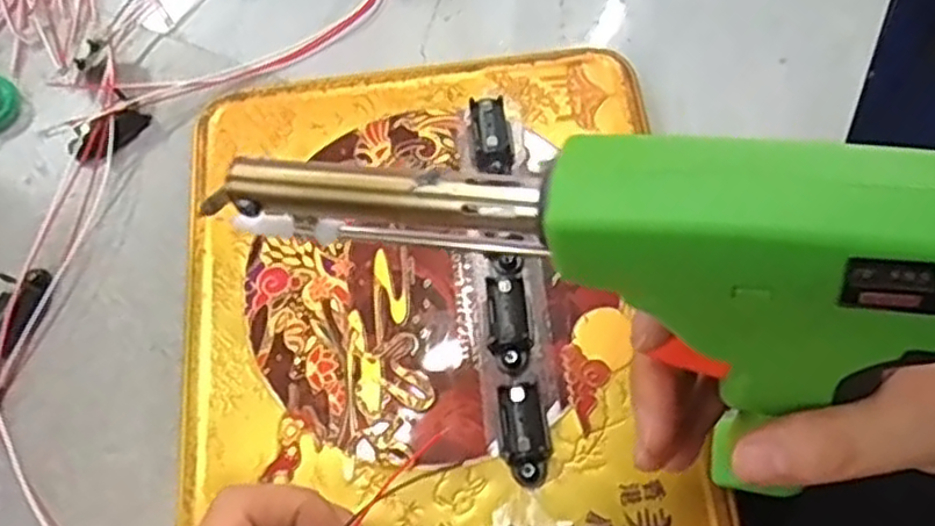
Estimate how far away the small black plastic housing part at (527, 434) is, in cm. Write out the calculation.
Endpoints: (519, 383), (529, 488)
True size ≈ 3.7 cm
Apparent size = √((529 - 519)² + (488 - 383)²) = 105 px
Focal length ≈ 780 px
Depth = focal length · true size / apparent size = 780 · 3.7 / 105 = 27.5 cm
